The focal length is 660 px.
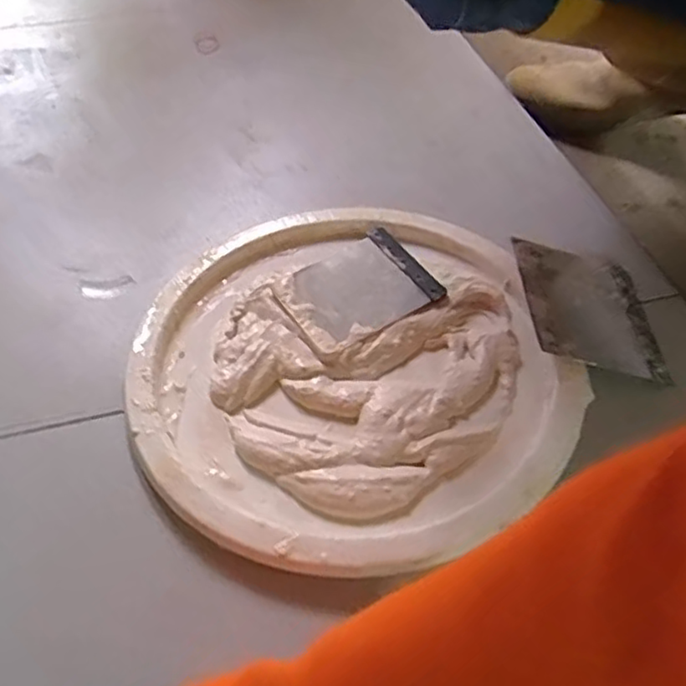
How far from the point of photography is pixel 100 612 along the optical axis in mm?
366

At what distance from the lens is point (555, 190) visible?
2.019 ft

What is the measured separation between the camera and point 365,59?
74.9 cm

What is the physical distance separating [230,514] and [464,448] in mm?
145

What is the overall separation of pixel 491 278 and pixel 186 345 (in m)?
0.229

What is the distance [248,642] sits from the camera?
35.6 centimetres

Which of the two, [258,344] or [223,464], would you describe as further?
[258,344]

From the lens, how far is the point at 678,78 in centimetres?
57.4

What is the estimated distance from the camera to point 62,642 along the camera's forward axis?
13.98 inches

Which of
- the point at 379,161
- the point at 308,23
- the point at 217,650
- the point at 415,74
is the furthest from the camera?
the point at 308,23

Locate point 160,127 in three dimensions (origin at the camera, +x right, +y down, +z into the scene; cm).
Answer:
(-18.1, -21.4, 65.2)

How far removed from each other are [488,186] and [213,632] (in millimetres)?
442

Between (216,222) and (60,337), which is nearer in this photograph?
(60,337)

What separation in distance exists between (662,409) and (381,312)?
0.210 meters

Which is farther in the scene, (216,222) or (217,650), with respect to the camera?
(216,222)

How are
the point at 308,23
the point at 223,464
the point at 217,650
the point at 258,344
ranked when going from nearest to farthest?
the point at 217,650 → the point at 223,464 → the point at 258,344 → the point at 308,23

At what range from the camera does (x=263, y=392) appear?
1.433ft

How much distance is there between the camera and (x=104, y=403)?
1.429 ft

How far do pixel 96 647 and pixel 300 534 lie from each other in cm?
12.5

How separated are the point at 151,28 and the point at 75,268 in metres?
0.419

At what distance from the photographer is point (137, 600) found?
37.2 centimetres

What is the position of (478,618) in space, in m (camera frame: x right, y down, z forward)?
(0.038, 0.077, 0.184)

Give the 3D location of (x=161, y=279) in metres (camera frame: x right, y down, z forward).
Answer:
(-0.142, -0.049, 0.513)
